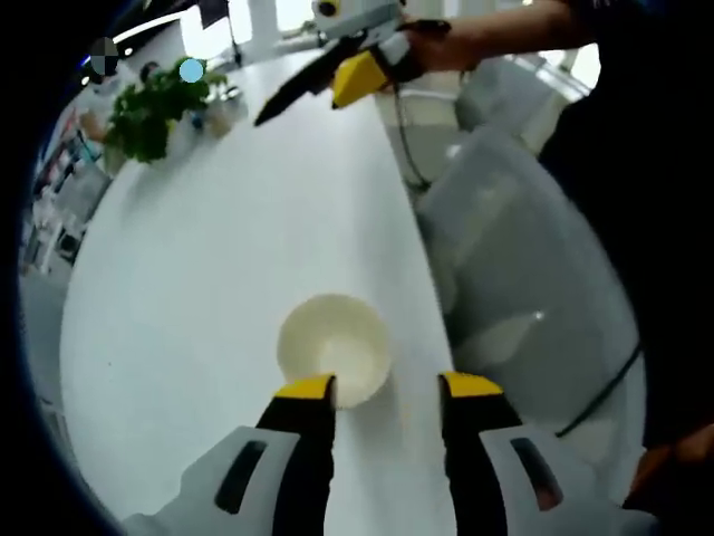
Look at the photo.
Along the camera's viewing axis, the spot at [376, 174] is 36 cm out.
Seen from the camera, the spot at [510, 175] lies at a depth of 21 cm.
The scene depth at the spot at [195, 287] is 27 cm.
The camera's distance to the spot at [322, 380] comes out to 10 cm.
